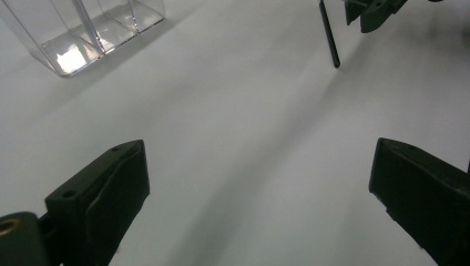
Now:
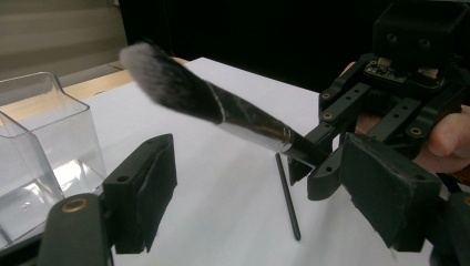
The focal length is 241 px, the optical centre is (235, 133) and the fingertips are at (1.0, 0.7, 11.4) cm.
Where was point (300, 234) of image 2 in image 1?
[340, 62]
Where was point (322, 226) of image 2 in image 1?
[359, 50]
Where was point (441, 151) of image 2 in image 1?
out of view
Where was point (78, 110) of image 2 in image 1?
out of view
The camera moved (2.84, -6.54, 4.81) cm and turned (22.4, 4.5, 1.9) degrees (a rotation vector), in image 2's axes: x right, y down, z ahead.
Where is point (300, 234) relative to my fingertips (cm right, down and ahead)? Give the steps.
Match in image 1: (340, 62)
Lens distortion: small
With the camera's turn undone = (340, 62) rotated by (-22.4, -4.5, -1.9) degrees = (314, 156)
Shift in y = 156 - 234 = -78 px
Pixels from centre = 156 - 133 = 23 px
Depth = (focal length * move down - pixels from centre * move ahead) / shift = (241 * (-6.54) - 23 * 4.81) / (-78) = (-1576.14 - 110.63) / (-78) = -1686.77 / (-78) = 21.6 cm
Right of the camera = (x - centre x) * depth / focal length = (300 - 235) * 21.6 / 241 = 5.8 cm
Down from the camera = (y - centre y) * depth / focal length = (234 - 133) * 21.6 / 241 = 9.1 cm
Offset = (right, down, depth) - fingertips = (5.8, 9.1, 21.6) - (1.0, 0.7, 11.4) = (4.8, 8.4, 10.2) cm
If I closed now, would that point be between the fingertips? no
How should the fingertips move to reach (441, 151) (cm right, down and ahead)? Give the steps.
Match in image 1: out of view, so can't triangulate
Estimated depth: about 14.0 cm
Right of the camera = (x - centre x) * depth / focal length = (441 - 235) * 14.0 / 241 = 12.0 cm
Down from the camera = (y - centre y) * depth / focal length = (151 - 133) * 14.0 / 241 = 1.0 cm
Offset = (right, down, depth) - fingertips = (12.0, 1.0, 14.0) - (1.0, 0.7, 11.4) = (11.0, 0.3, 2.6) cm
If I closed now, would that point be between the fingertips? no
